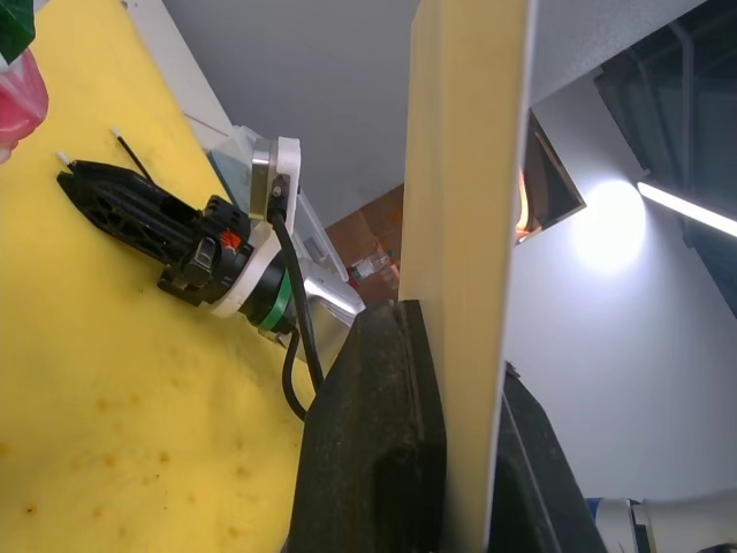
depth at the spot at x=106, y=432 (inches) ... 7.5
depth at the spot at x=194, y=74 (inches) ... 25.5
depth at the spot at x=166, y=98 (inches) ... 17.7
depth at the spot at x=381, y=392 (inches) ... 2.5
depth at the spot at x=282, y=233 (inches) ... 8.7
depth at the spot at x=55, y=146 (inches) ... 10.0
